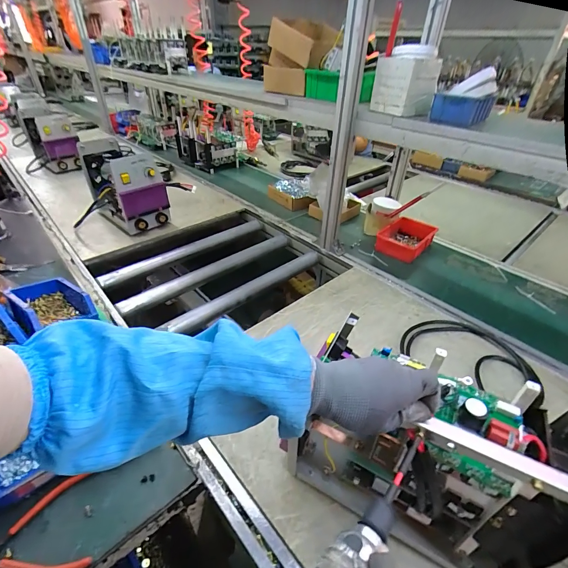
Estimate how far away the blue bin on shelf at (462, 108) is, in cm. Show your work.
Edge pixels: (430, 109), (490, 111)
Real size ≈ 13.1 cm
Size in pixels = √((490 − 430)² + (111 − 109)²) = 60 px
Focal length ≈ 320 px
Distance from the camera = focal length × real size / size in pixels = 320 × 13.1 / 60 = 69.9 cm
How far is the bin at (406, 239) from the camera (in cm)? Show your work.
Edge pixels: (380, 230), (427, 247)
Real size ≈ 16.1 cm
Size in pixels = √((427 − 380)² + (247 − 230)²) = 50 px
Distance from the camera = focal length × real size / size in pixels = 320 × 16.1 / 50 = 103.0 cm
